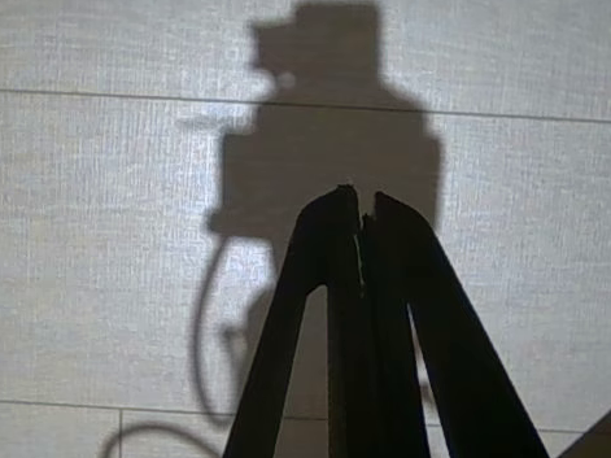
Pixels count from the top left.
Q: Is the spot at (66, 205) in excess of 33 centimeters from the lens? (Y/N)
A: Y
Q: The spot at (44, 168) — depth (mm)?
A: 521 millimeters
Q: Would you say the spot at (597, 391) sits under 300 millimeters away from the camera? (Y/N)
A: N
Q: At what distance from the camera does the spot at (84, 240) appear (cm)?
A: 52.7 centimeters
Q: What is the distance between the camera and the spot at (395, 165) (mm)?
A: 523 millimeters
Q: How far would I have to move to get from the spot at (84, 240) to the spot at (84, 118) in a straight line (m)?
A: 0.075 meters
